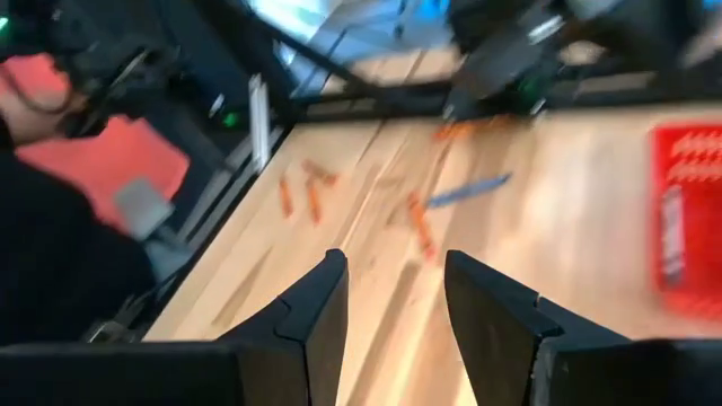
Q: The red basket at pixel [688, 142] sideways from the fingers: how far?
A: 24.4cm right
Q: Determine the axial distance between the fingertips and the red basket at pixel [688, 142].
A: 19.1cm
